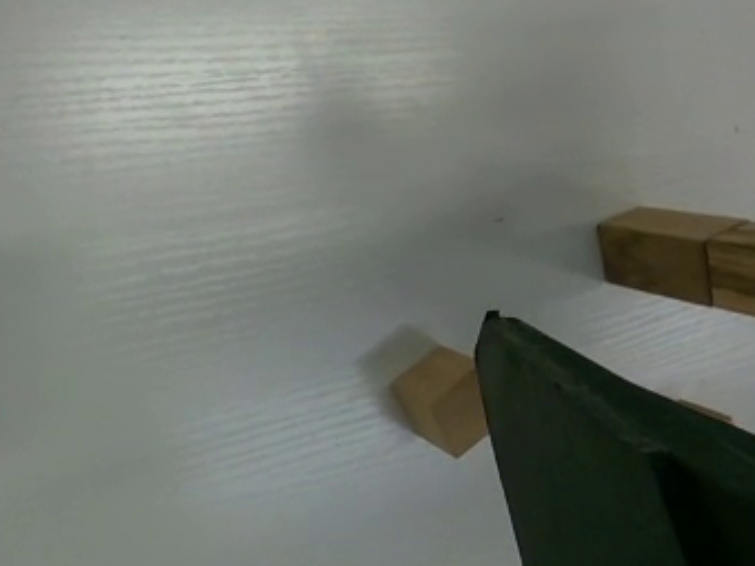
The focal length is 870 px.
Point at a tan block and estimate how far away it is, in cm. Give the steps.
Location: (440, 396)
Edge pixels: (420, 361), (476, 444)
Size in the image = sqrt((476 - 420)^2 + (444 - 361)^2) = 100 px
True size: about 4.0 cm
Distance from the camera = focal length * true size / size in the image = 870 * 4.0 / 100 = 34.8 cm
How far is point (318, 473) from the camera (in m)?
0.360
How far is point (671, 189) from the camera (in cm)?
41.9
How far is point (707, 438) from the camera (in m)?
0.089
